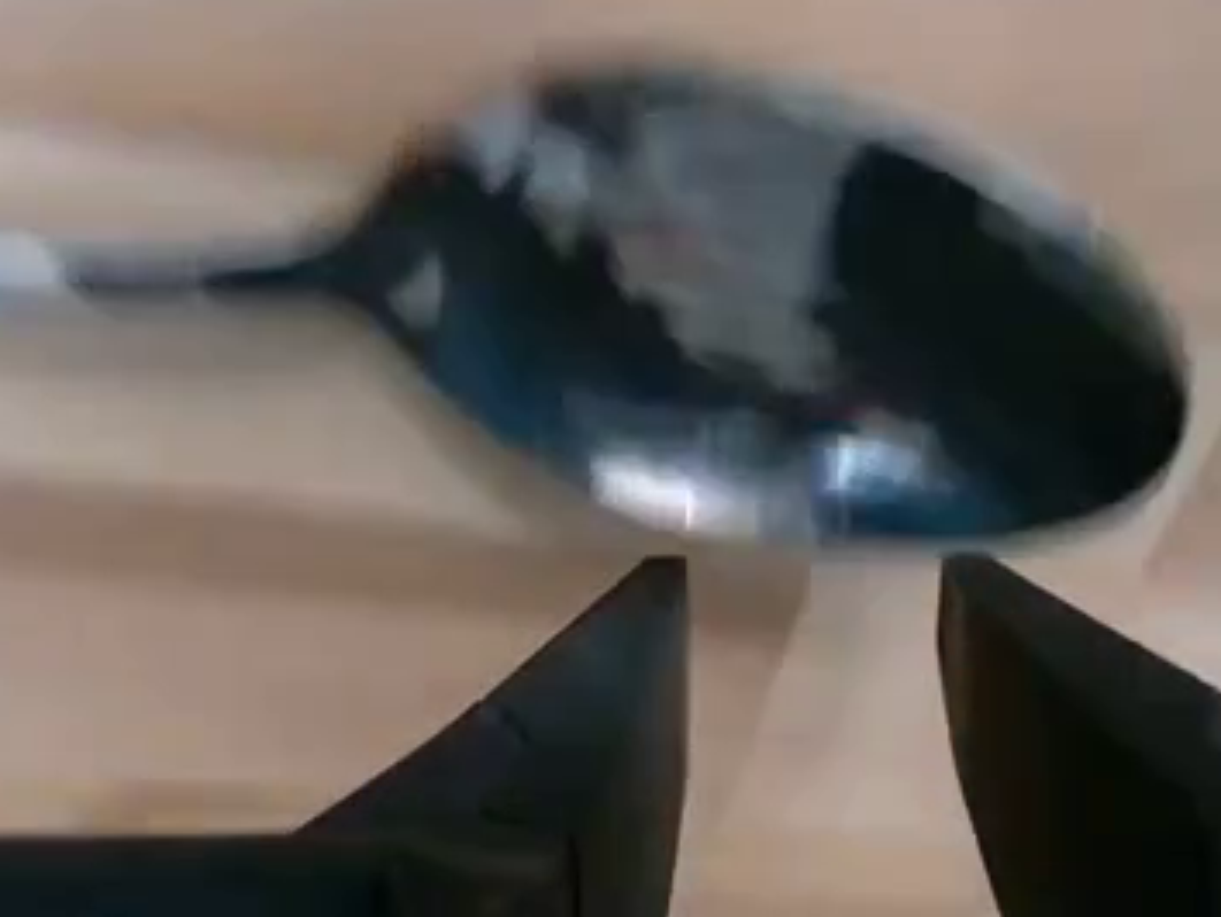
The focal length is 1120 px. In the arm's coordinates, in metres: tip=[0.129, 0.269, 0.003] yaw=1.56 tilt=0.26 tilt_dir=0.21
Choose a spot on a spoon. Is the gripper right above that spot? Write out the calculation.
Spoon: pixel (805, 336)
Where the gripper would land: (819, 540)
Gap right in the picture ≈ -0.003 m
Gap up in the picture ≈ 0.029 m
Picture right, in the arm's axes = (cos(yaw), sin(yaw)) = (cos(1.56), sin(1.56)) = (0.011, 1.000)
Picture up, in the arm's axes = (-sin(yaw), cos(yaw)) = (-1.000, 0.011)
Move = gap right × picture right + gap up × picture up = -0.003 × (0.011, 1.000) + 0.029 × (-1.000, 0.011) = (-0.029, -0.003) m
Target = tip + move = (0.129, 0.269) + (-0.029, -0.003) = (0.100, 0.266) m
Length of the move = √((-0.029)² + (-0.003)²) = 0.029 m
Lined up (within 0.02 m)? 0.029 ≥ 0.02, so no
